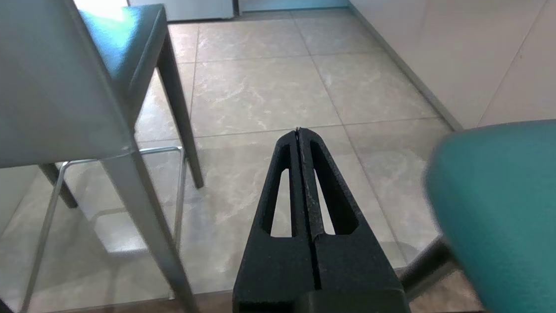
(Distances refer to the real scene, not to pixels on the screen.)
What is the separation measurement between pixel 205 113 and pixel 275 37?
71.0cm

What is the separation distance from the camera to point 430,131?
121.0cm

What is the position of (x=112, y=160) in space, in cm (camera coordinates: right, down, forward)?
(-20.9, 0.5, 39.9)

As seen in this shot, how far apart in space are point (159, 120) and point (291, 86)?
1.917 ft

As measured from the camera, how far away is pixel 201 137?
1.199 m

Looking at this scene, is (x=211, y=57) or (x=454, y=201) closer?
(x=454, y=201)

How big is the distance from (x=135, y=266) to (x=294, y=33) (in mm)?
1435

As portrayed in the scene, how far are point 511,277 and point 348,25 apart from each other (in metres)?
1.848

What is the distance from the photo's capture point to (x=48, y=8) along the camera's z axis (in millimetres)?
271

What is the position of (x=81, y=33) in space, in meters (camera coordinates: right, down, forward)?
(-0.187, -0.117, 0.296)

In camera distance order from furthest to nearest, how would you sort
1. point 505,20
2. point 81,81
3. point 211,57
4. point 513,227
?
point 211,57, point 505,20, point 81,81, point 513,227

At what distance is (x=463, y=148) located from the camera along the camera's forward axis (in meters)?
0.271

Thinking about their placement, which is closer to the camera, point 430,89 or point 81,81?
point 81,81

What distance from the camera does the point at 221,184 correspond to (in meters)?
1.045

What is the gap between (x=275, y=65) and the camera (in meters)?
1.571

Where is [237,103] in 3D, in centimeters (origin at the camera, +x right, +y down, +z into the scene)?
(-17.1, -22.6, 134.8)

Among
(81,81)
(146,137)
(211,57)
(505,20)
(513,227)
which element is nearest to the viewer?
(513,227)

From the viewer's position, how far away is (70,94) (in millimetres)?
326

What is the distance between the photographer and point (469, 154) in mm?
265

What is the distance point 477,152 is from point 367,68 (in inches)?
53.46

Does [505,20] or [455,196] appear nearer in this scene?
[455,196]

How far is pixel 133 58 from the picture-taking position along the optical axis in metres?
0.477

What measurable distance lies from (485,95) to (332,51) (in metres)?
0.832
